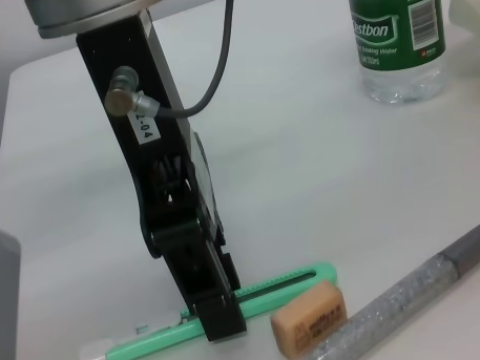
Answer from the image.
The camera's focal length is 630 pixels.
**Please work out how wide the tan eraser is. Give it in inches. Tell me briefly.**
About 0.8 in, judging by the image.

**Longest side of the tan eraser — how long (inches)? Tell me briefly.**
1.3 in end to end.

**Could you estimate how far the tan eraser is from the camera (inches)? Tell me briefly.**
About 10.6 in.

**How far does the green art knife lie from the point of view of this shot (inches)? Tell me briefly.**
Around 12.0 in.

